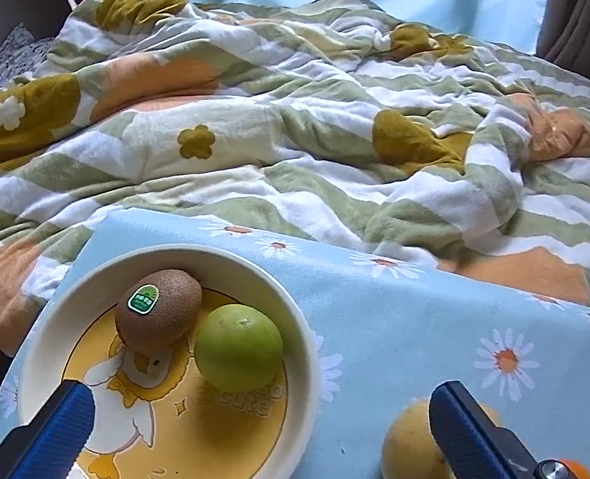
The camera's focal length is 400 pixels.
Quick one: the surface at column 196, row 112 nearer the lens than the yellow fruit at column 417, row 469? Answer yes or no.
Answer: no
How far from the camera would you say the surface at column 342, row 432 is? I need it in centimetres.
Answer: around 22.5 centimeters
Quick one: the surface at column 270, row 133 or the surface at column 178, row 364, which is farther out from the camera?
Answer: the surface at column 270, row 133
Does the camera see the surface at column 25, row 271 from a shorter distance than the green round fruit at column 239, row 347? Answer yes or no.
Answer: no
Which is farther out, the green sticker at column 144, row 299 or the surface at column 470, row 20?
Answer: the surface at column 470, row 20
